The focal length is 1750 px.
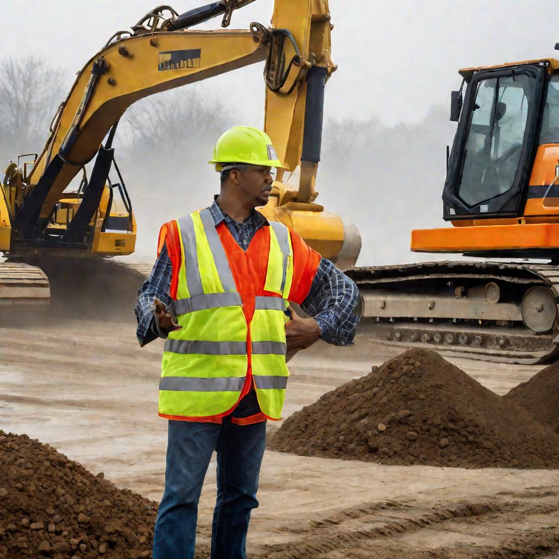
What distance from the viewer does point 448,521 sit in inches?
330

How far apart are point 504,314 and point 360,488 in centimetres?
1071

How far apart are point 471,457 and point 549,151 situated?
820 centimetres

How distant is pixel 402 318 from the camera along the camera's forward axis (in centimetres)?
2290

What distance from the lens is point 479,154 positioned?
19546 mm

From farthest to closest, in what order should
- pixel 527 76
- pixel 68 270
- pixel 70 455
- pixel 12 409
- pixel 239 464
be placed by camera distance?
pixel 68 270 → pixel 527 76 → pixel 12 409 → pixel 70 455 → pixel 239 464

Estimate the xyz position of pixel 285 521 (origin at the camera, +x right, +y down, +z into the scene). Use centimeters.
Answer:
(3, 113, 820)

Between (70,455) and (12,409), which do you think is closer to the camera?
(70,455)

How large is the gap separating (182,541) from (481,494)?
4.12 metres

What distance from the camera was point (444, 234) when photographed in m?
20.0

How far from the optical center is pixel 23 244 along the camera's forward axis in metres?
25.2

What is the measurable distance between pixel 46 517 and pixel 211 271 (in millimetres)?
1598

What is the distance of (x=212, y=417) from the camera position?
18.2 ft

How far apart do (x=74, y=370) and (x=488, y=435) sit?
25.4 ft

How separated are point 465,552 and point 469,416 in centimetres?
403

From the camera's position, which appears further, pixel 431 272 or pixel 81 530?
pixel 431 272

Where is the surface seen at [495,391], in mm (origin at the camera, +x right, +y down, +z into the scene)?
(2029, 1050, 16472)

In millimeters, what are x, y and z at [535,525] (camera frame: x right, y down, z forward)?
(1205, 1156, 8251)

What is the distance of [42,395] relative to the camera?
49.3 ft

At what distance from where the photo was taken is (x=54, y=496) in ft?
23.2

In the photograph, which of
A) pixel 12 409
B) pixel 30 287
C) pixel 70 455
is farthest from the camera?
pixel 30 287

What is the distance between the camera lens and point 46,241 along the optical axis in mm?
25613
